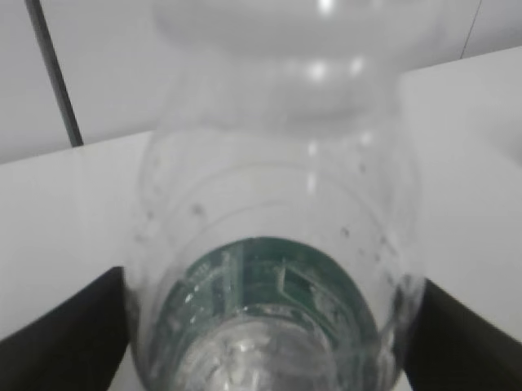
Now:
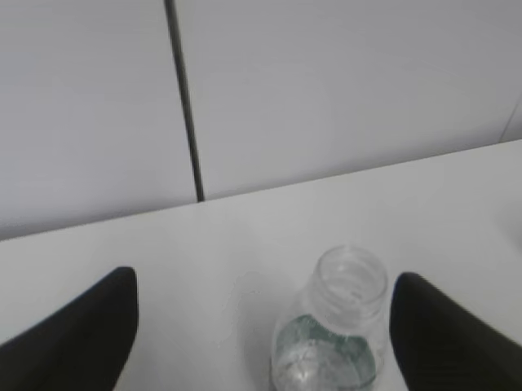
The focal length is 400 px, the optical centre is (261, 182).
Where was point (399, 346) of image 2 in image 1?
on the gripper
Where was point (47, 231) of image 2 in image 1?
out of view
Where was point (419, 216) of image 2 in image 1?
[390, 132]
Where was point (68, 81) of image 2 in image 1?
out of view
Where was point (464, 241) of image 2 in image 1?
[453, 153]
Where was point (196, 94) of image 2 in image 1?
out of view
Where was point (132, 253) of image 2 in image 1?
out of view
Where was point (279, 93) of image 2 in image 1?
out of view
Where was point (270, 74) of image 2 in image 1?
out of view
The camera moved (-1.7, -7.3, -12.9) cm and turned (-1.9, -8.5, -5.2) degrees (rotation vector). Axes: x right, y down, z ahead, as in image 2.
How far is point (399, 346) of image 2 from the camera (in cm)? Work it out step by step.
Match in image 1: it moves with the camera, so can't triangulate
Depth ~ 11.3 cm
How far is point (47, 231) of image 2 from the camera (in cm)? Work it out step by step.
Match in image 1: out of view, so can't triangulate
Depth ~ 41.1 cm
